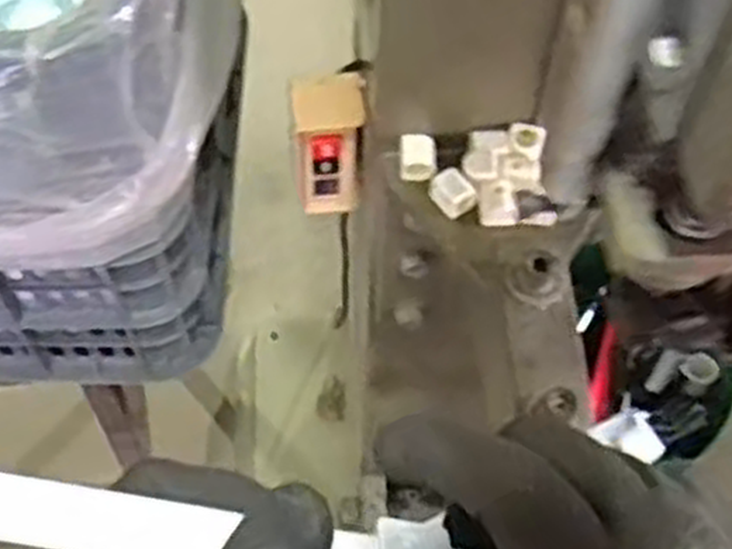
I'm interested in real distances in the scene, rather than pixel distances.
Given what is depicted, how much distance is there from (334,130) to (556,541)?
49.8cm

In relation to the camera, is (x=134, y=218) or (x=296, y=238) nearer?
(x=134, y=218)

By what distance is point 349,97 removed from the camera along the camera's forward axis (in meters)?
0.709

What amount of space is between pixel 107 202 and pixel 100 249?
5.8cm

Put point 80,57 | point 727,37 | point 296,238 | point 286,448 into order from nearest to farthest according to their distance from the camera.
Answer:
point 727,37 → point 80,57 → point 286,448 → point 296,238

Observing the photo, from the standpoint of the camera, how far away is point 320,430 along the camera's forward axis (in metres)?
1.430

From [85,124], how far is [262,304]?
1.222 meters

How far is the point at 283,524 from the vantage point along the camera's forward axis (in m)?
0.253

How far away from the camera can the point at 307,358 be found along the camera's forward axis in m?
1.502

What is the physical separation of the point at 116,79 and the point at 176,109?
0.305ft

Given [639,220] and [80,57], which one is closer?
[639,220]

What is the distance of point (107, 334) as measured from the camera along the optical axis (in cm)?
78.0

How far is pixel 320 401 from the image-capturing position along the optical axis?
146.8 centimetres

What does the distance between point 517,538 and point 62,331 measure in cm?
58.9

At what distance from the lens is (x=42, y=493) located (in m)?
0.269

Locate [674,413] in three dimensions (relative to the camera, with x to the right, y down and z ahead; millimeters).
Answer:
(188, 84, 655)

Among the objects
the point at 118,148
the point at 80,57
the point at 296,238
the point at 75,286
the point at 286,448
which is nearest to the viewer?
the point at 80,57

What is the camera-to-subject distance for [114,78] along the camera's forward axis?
0.503 m

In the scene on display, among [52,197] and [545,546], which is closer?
[545,546]

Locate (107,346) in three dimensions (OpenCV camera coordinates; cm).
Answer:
(-19.7, 5.5, 79.4)

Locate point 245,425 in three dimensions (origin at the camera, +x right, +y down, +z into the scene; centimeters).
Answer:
(-17.1, 21.3, 148.8)

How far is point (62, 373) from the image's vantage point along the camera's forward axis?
81.8cm

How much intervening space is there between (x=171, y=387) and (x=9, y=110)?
3.733 ft
